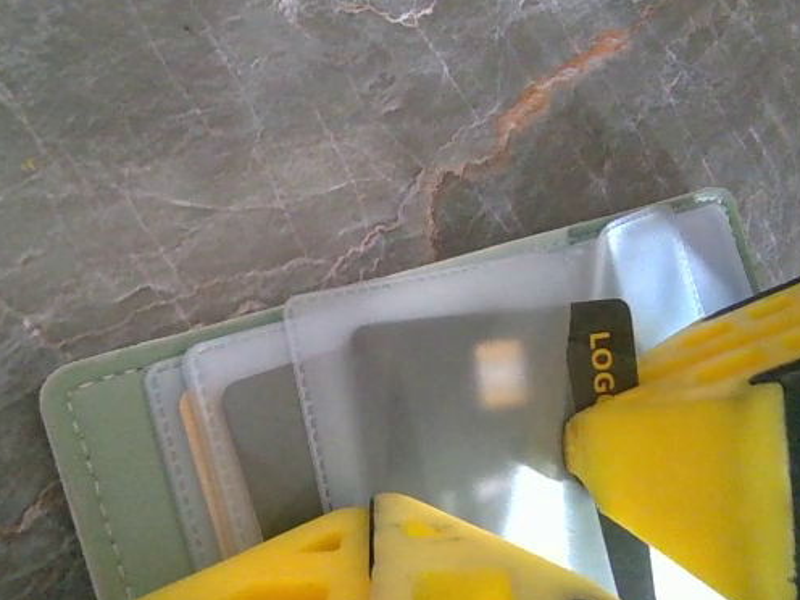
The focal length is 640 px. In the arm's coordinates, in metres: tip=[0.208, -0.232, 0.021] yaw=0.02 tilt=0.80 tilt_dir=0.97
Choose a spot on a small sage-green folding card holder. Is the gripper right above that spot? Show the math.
Small sage-green folding card holder: pixel (92, 450)
Where the gripper would land: (342, 520)
Offset right in the image ≈ -0.039 m
Offset up in the image ≈ 0.013 m
Image right, in the arm's axes = (cos(yaw), sin(yaw)) = (cos(0.02), sin(0.02)) = (1.000, 0.020)
Image up, in the arm's axes = (-sin(yaw), cos(yaw)) = (-0.020, 1.000)
Move = offset right × image right + offset up × image up = -0.039 × (1.000, 0.020) + 0.013 × (-0.020, 1.000) = (-0.039, 0.012) m
Goal = tip + move = (0.208, -0.232) + (-0.039, 0.012) = (0.169, -0.220) m
Length of the move = √((-0.039)² + 0.012²) = 0.041 m
Lined up (within 0.02 m)? 0.041 ≥ 0.02, so no
